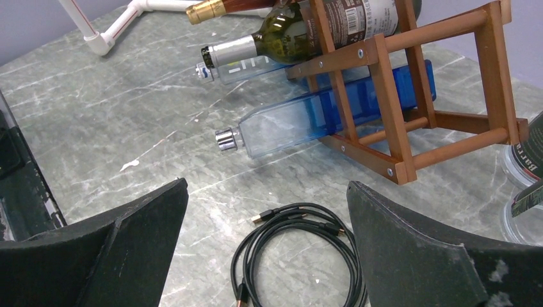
If the green bottle near 360,18 were shoved to the left across the picture, would it head toward the edge or the middle?
A: the edge
B: the middle
B

Suppose the picture were reflected as in a mirror. Where would the green bottle near 360,18 sit relative to the gripper, left or right?
A: left
B: right
A

